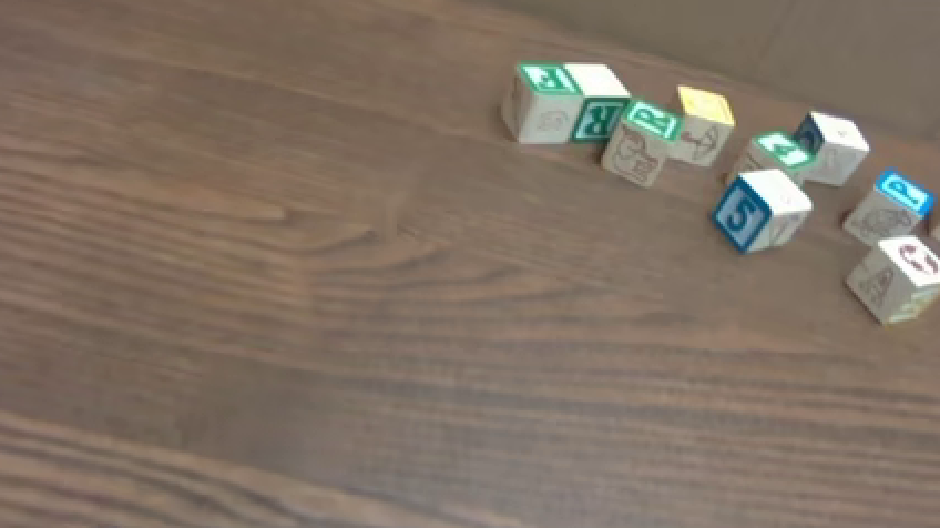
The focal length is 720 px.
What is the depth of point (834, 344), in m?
0.343
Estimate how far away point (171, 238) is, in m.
0.280
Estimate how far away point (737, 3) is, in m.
0.481
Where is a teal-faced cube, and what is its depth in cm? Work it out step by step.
Position in the image: (601, 89)
Endpoints: (597, 65), (597, 140)
Size in pixels = 140 - 65 = 75 px
Physical size: about 4.1 cm
Distance from the camera = focal length * physical size / size in pixels = 720 * 4.1 / 75 = 39.4 cm
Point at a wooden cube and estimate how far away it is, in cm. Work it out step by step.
Position in the image: (763, 207)
Endpoints: (730, 240), (790, 181)
Size in pixels = sqrt((790 - 730)^2 + (240 - 181)^2) = 84 px
Physical size: about 4.2 cm
Distance from the camera = focal length * physical size / size in pixels = 720 * 4.2 / 84 = 36.0 cm
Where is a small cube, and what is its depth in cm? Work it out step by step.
Position in the image: (901, 278)
Endpoints: (870, 308), (928, 250)
Size in pixels = sqrt((928 - 870)^2 + (308 - 250)^2) = 82 px
Physical size: about 4.0 cm
Distance from the camera = focal length * physical size / size in pixels = 720 * 4.0 / 82 = 35.1 cm
